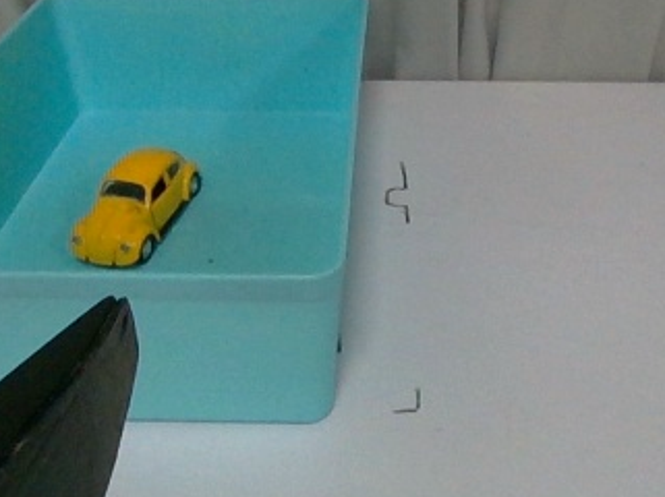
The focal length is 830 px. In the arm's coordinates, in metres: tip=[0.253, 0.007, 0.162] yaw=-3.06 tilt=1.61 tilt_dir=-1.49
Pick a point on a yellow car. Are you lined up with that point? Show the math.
Yellow car: at (137, 208)
Spot straight below the gripper: below the image
Offset right in the image: about -0.145 m
Offset up in the image: about 0.316 m
Image right, in the arm's axes = (cos(yaw), sin(yaw)) = (cos(-3.06), sin(-3.06)) = (-0.997, -0.082)
Image up, in the arm's axes = (-sin(yaw), cos(yaw)) = (0.082, -0.997)
Move = offset right * image right + offset up * image up = -0.145 * (-0.997, -0.082) + 0.316 * (0.082, -0.997) = (0.170, -0.303) m
Goal = tip + move = (0.253, 0.007) + (0.170, -0.303) = (0.423, -0.296) m
Length of the move = sqrt(0.170^2 + (-0.303)^2) = 0.347 m
Lined up (within 0.02 m)? 0.347 >= 0.02, so no
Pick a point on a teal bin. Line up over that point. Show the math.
Teal bin: at (228, 351)
Spot straight below the gripper: below the image
Offset right in the image: about -0.072 m
Offset up in the image: about 0.192 m
Image right, in the arm's axes = (cos(yaw), sin(yaw)) = (cos(-3.06), sin(-3.06)) = (-0.997, -0.082)
Image up, in the arm's axes = (-sin(yaw), cos(yaw)) = (0.082, -0.997)
Move = offset right * image right + offset up * image up = -0.072 * (-0.997, -0.082) + 0.192 * (0.082, -0.997) = (0.088, -0.186) m
Goal = tip + move = (0.253, 0.007) + (0.088, -0.186) = (0.341, -0.179) m
Length of the move = sqrt(0.088^2 + (-0.186)^2) = 0.206 m
Already lined up (within 0.02 m)? 0.206 >= 0.02, so no
